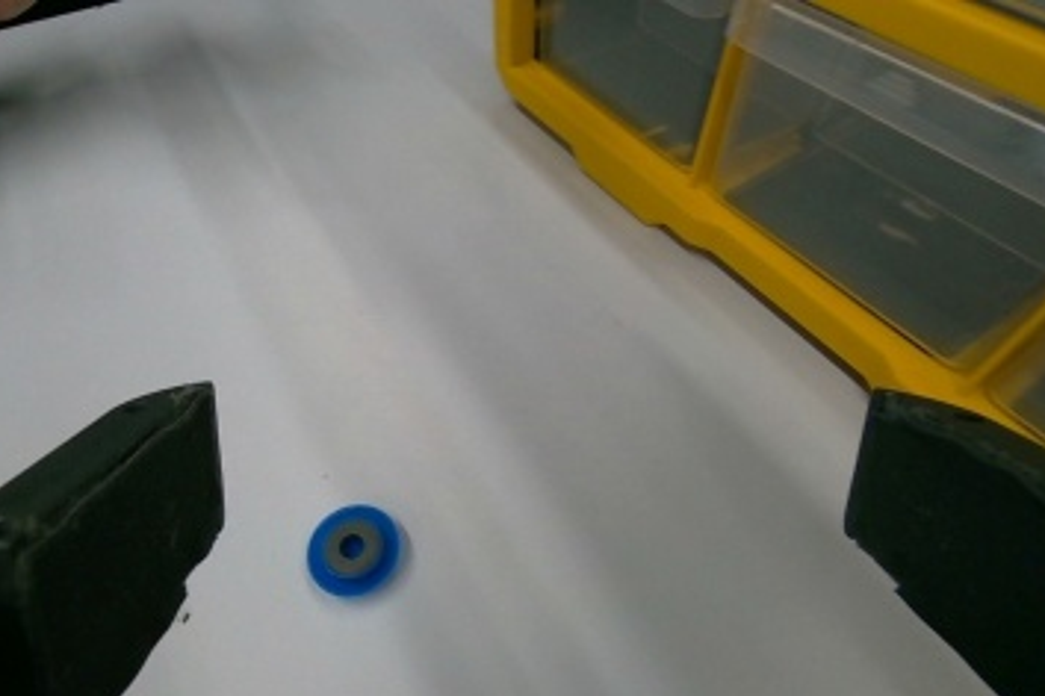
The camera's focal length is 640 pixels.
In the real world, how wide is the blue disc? It's about 29 millimetres across.
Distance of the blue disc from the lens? Somewhere near 206 millimetres.
